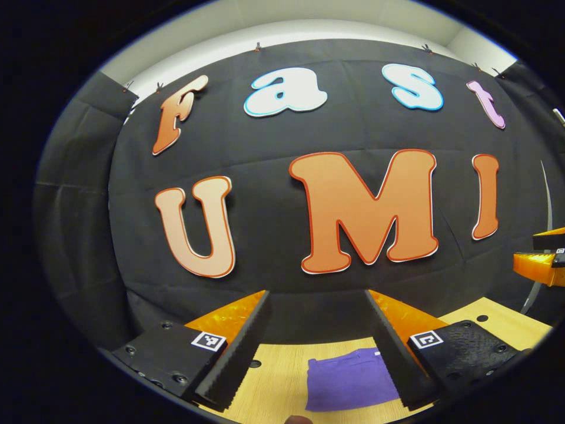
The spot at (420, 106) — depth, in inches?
12.6
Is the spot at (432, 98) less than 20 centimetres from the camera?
no
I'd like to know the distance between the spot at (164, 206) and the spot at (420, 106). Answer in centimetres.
79.4
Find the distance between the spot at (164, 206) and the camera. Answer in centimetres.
49.6
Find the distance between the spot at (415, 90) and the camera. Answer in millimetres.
317
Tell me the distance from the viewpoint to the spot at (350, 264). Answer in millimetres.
395
